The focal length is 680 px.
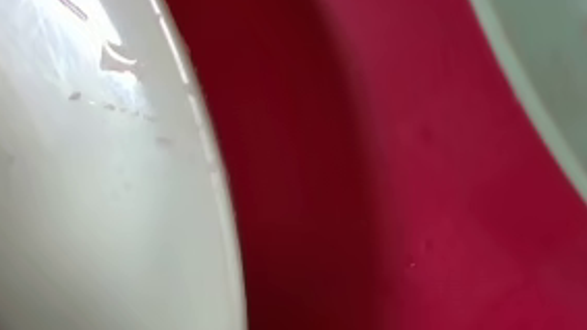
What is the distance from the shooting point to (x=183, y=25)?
3.83 inches

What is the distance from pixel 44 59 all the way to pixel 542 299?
7.6 cm

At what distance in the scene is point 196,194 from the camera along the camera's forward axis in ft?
0.311

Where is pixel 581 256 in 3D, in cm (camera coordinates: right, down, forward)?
(3.6, 1.2, 8.9)

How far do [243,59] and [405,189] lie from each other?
0.029 meters

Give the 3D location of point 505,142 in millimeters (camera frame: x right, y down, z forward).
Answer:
(27, -3, 89)

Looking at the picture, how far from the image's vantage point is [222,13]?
96 millimetres

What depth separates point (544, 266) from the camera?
90 mm

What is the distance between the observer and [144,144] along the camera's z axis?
9.5 centimetres

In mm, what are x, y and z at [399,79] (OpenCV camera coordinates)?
(14, -11, 92)

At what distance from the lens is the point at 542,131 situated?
0.088 m

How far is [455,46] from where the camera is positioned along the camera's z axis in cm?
8.9

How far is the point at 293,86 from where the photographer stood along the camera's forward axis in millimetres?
95

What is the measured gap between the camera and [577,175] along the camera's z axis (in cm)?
8.8

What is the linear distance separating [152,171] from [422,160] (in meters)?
0.037

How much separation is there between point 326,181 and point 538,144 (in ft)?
0.091

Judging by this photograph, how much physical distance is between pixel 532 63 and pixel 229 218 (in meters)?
0.045
